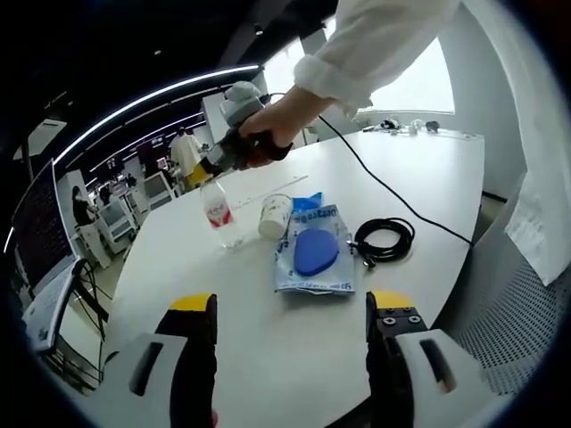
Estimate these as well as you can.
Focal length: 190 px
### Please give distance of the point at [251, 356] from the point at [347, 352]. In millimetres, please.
I get 111mm.

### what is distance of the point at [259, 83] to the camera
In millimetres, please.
Maybe 4185mm.

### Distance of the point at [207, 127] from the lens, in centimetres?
The depth is 508.9cm.

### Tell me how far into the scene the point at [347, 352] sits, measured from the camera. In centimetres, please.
I'd estimate 15.4cm.

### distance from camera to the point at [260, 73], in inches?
Approximately 155.3in.

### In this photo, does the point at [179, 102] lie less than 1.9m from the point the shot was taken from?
No.

